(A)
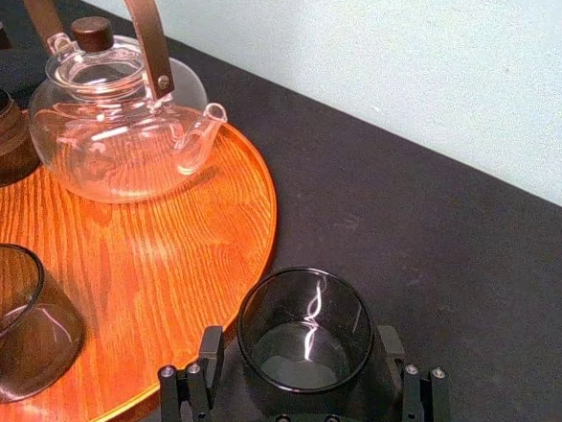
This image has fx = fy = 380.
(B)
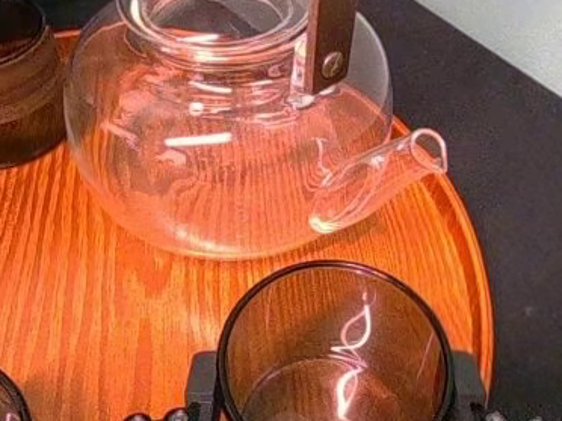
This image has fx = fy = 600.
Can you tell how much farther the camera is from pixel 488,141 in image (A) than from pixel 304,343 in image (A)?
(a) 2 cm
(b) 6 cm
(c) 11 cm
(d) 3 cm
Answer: (c)
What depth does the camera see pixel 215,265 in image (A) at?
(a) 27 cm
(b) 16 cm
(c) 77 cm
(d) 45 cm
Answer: (a)
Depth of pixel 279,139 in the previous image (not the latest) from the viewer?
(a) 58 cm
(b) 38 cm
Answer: (b)
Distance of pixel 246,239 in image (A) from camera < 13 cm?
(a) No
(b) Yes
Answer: (a)
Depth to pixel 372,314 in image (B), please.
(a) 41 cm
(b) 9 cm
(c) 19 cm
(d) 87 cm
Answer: (c)
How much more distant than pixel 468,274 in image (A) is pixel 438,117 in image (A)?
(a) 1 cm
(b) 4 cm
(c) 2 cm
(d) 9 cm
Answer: (d)
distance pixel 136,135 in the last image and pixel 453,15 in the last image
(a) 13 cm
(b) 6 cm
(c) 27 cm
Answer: (c)
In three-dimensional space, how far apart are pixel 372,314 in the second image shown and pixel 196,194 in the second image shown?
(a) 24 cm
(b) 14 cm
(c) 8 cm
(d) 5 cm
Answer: (c)
